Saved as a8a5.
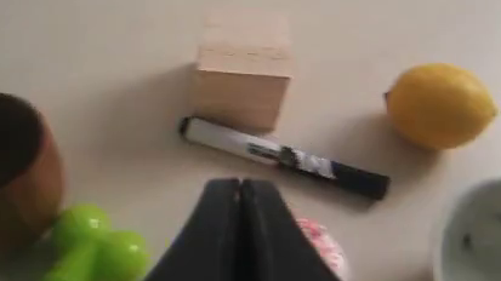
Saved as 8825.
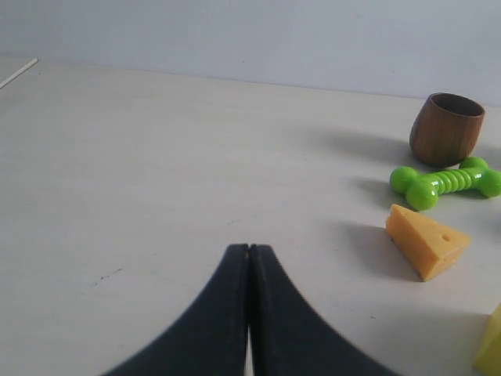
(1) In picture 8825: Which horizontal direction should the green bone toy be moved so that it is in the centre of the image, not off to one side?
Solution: left
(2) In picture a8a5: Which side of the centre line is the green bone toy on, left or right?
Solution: left
